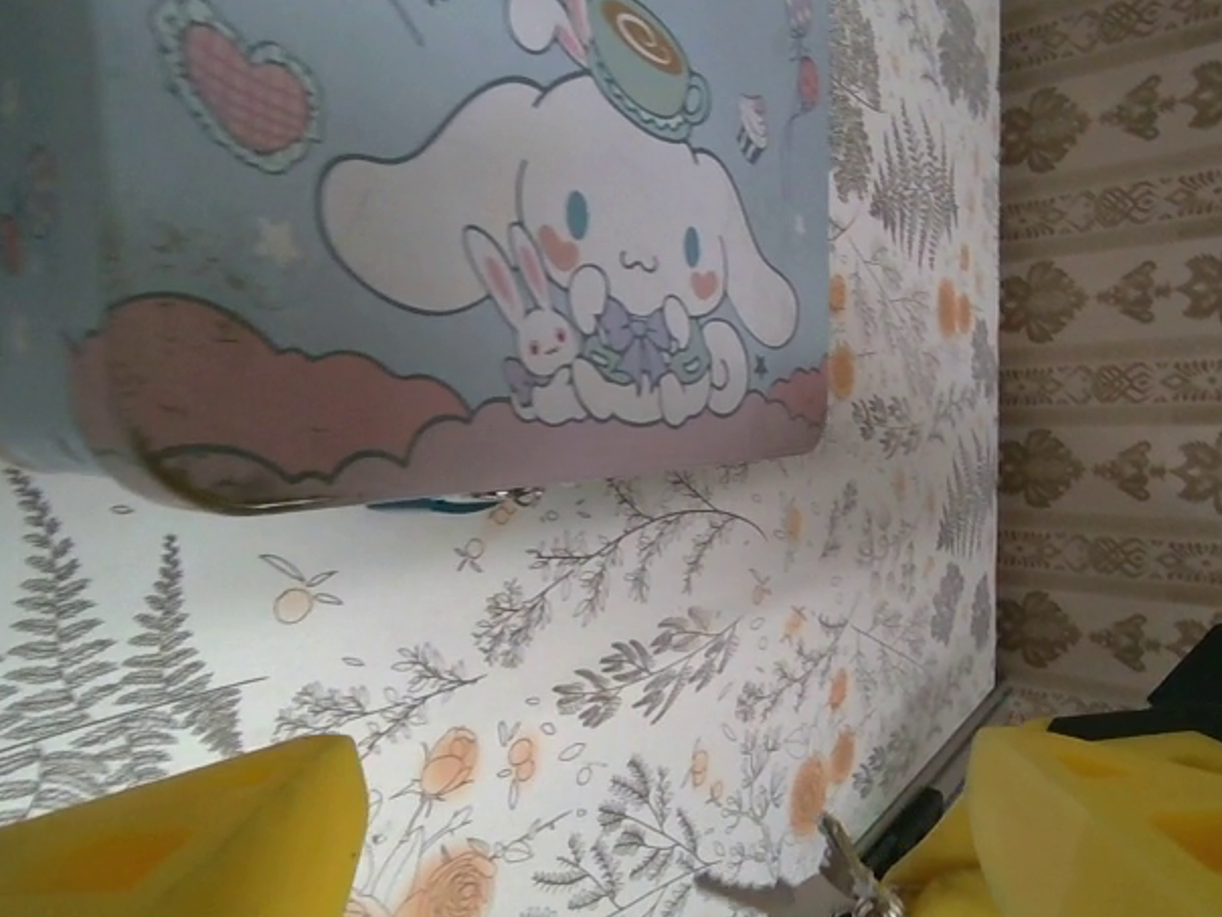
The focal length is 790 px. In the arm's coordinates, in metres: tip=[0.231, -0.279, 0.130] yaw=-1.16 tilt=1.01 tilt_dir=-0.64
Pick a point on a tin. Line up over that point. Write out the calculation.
Tin: pixel (407, 233)
Going straight down, the gripper lands at: (216, 644)
Offset right in the image: about -0.007 m (measured parallel to the ground, though from here the point appears right of the landing spot)
Offset up in the image: about 0.069 m
Image right, in the arm's axes = (cos(yaw), sin(yaw)) = (cos(-1.16), sin(-1.16)) = (0.399, -0.917)
Image up, in the arm's axes = (-sin(yaw), cos(yaw)) = (0.917, 0.399)
Move = offset right * image right + offset up * image up = -0.007 * (0.399, -0.917) + 0.069 * (0.917, 0.399) = (0.060, 0.034) m
New position = tip + move = (0.231, -0.279) + (0.060, 0.034) = (0.291, -0.245) m
Distance to move = sqrt(0.060^2 + 0.034^2) = 0.069 m
Lined up to begin with (within 0.02 m)? 0.069 >= 0.02, so no
